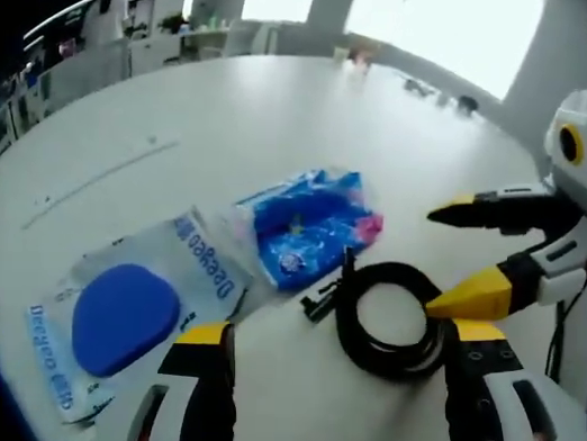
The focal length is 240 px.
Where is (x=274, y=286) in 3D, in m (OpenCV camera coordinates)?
(-0.014, 0.047, 0.168)

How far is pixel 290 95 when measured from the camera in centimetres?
48.4

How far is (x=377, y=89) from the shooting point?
2.236 ft

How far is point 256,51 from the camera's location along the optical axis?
2228 mm

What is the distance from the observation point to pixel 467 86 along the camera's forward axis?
1.332m

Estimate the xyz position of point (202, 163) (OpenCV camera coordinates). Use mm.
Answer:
(-114, -69, 277)

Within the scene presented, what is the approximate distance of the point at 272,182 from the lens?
10.56 inches

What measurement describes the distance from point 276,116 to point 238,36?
254.9 cm

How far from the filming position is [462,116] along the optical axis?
790 millimetres

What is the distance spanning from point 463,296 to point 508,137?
1478mm

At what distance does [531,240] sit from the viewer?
276 millimetres

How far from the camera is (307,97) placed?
0.490m

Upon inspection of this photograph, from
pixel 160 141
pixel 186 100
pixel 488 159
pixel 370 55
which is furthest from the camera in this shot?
pixel 370 55

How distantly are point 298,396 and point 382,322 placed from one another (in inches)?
3.55

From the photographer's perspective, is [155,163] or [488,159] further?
[488,159]

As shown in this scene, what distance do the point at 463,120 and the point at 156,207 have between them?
104.2 cm

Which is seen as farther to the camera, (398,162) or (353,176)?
(398,162)

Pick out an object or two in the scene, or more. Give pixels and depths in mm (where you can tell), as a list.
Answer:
- blue printed packet (306,224): 213 mm
- white table (175,115): 365 mm
- coiled black cable (391,320)
